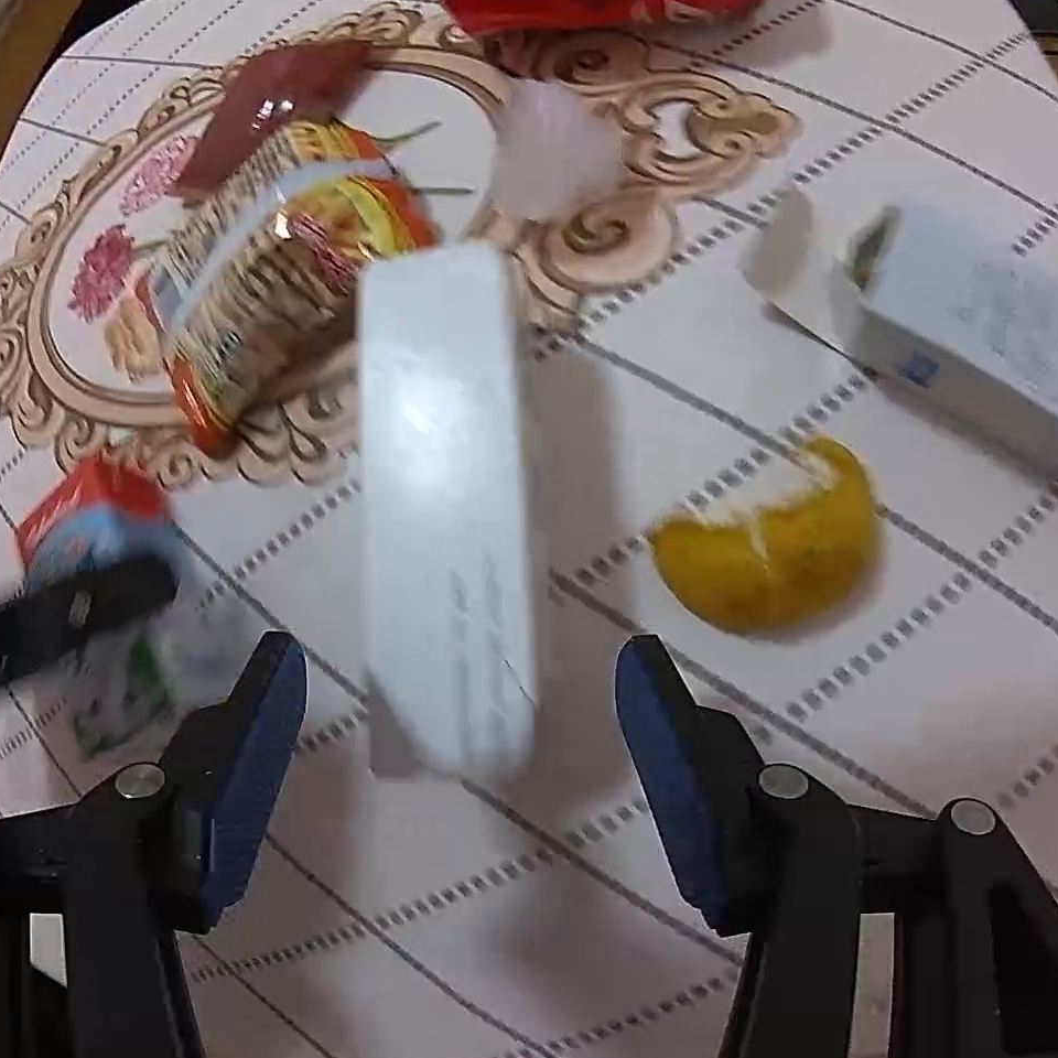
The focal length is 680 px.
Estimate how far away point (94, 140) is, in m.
0.304
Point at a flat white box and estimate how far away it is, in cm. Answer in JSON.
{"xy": [449, 498], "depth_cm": 14.7}
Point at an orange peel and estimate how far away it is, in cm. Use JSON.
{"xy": [779, 537], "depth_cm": 13.0}
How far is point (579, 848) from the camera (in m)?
0.152
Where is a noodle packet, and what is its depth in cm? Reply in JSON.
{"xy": [278, 267], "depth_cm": 18.7}
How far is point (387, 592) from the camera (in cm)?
14.6
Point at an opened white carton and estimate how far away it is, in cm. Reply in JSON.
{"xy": [1027, 377], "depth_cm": 10.9}
